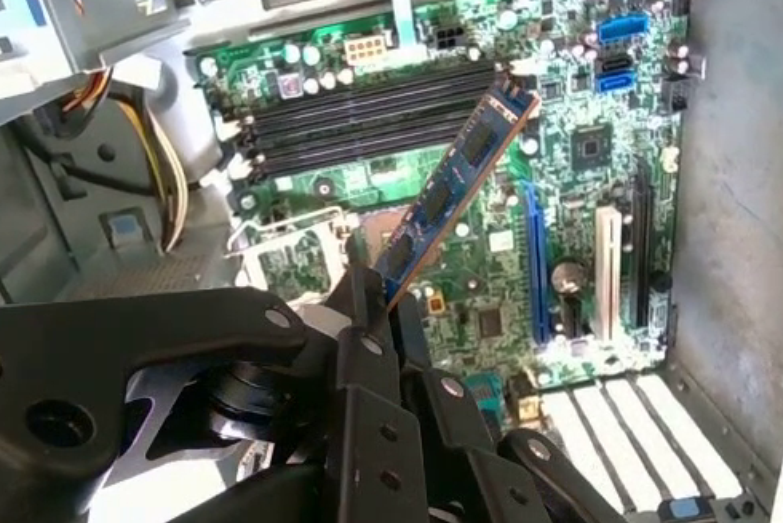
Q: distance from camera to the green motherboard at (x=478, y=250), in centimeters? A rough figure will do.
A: 37
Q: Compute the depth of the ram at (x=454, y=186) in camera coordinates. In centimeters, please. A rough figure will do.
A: 15
